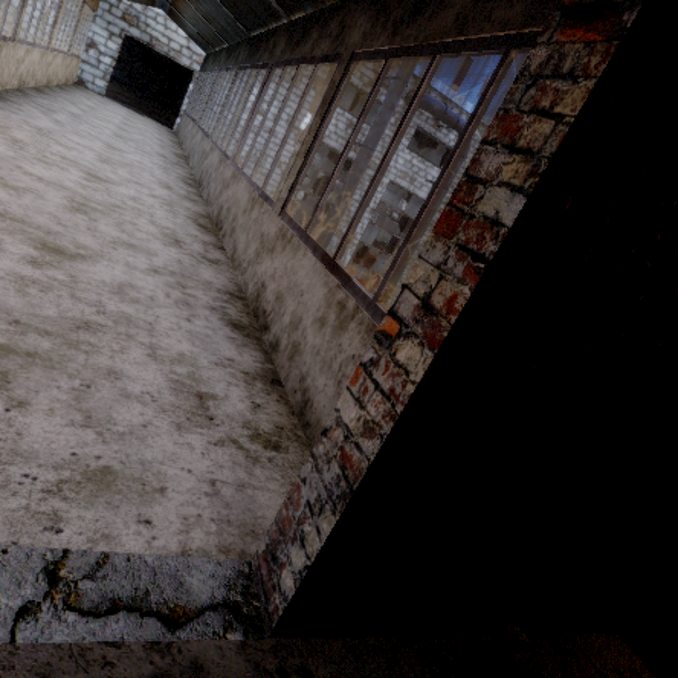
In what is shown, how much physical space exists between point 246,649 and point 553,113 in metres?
1.74

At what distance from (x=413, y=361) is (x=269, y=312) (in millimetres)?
2729

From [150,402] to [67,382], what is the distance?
0.37 metres

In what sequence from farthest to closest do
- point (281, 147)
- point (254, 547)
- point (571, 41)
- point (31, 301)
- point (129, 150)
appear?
1. point (129, 150)
2. point (281, 147)
3. point (31, 301)
4. point (254, 547)
5. point (571, 41)

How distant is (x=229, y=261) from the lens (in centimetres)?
548

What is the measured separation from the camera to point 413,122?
2075 centimetres

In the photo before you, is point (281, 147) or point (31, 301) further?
point (281, 147)

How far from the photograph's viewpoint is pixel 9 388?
2079mm

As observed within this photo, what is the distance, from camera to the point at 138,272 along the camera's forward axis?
12.8 feet

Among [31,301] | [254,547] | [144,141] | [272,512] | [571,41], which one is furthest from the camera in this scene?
[144,141]

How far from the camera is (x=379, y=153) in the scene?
2090cm

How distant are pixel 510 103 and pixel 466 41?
5.42ft

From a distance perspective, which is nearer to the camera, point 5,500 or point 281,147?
point 5,500

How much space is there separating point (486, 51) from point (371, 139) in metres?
18.1

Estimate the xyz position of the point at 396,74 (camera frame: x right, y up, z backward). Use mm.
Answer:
(2246, 10351, -18742)

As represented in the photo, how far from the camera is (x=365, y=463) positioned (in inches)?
55.6

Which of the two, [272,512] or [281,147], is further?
[281,147]

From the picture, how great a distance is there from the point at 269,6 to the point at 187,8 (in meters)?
7.15

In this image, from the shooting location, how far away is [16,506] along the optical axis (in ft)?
5.30

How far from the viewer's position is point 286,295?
12.3 ft

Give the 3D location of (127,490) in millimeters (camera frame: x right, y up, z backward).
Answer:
(-799, -573, -1885)

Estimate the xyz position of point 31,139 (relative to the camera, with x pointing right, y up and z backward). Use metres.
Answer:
(-3.90, 2.54, -6.23)

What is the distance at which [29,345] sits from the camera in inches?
94.5
